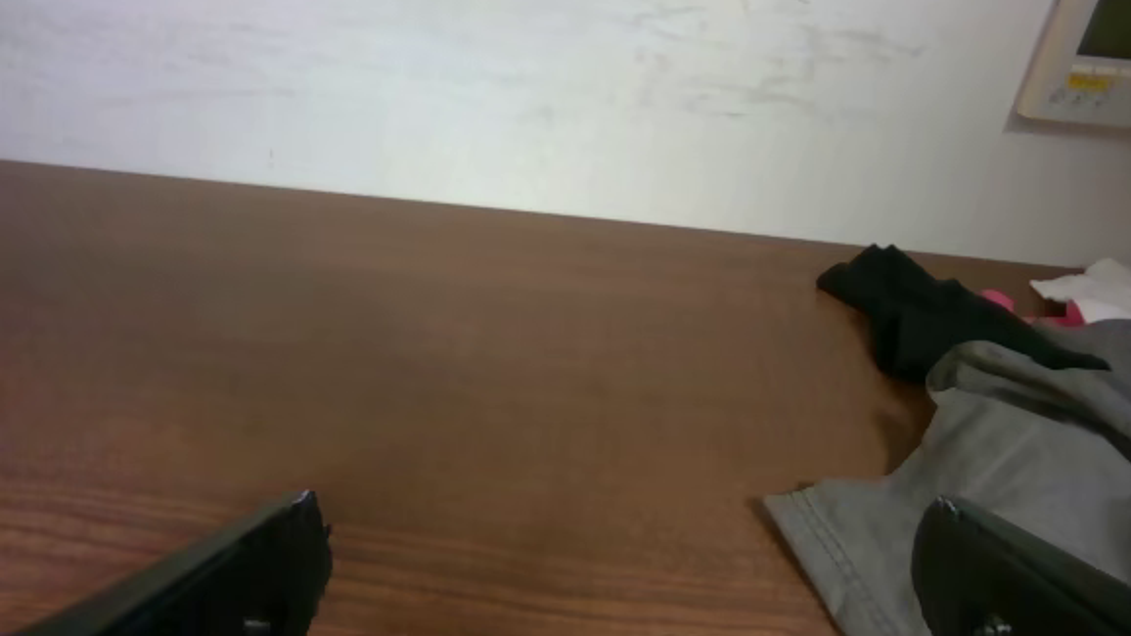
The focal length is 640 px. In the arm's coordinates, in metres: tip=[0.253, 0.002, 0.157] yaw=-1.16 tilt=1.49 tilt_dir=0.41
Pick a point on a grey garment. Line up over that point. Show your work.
Grey garment: pixel (1057, 482)
Going straight down, the gripper lands: below the picture
Gap right in the picture ≈ 0.215 m
Gap up in the picture ≈ 0.152 m
Picture right, in the arm's axes = (cos(yaw), sin(yaw)) = (cos(-1.16), sin(-1.16)) = (0.399, -0.917)
Picture up, in the arm's axes = (-sin(yaw), cos(yaw)) = (0.917, 0.399)
Move = gap right × picture right + gap up × picture up = 0.215 × (0.399, -0.917) + 0.152 × (0.917, 0.399) = (0.225, -0.137) m
New position = tip + move = (0.253, 0.002) + (0.225, -0.137) = (0.478, -0.135) m
Distance to move = √(0.225² + (-0.137)²) = 0.263 m
Lined up before moving (within 0.02 m)? 0.263 ≥ 0.02, so no
